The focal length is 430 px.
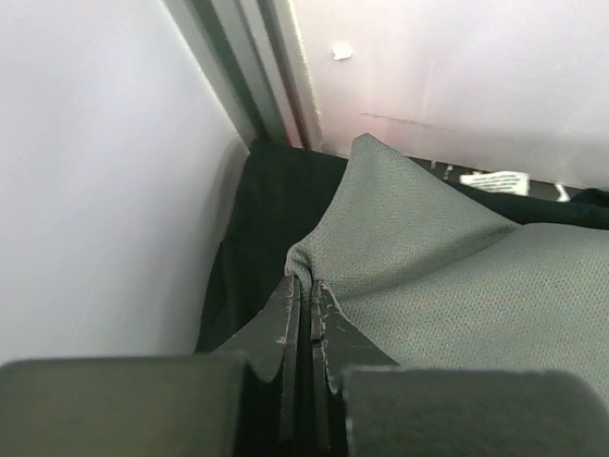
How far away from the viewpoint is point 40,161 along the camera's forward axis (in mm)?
107

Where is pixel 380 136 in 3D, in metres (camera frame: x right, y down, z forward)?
(0.044, -0.053, 0.246)

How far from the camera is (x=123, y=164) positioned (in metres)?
0.137

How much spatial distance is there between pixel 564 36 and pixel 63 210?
0.173m

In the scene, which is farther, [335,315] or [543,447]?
[335,315]

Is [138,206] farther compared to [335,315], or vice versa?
[138,206]

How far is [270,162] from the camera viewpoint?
19.2 centimetres

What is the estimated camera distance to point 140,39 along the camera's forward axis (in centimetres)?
13.2

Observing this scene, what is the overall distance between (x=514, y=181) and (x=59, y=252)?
0.644 ft

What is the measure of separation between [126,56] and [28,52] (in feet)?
0.111

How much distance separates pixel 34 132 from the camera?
103mm

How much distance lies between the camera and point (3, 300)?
10.5cm

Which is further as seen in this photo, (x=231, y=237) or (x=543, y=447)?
(x=231, y=237)

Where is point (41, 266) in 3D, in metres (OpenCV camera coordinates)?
(-0.070, 0.010, 0.114)

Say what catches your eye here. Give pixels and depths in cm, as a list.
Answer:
- metal corner post (268, 61): 16.4 cm

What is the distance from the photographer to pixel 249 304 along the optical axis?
18.3cm

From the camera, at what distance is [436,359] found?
137mm
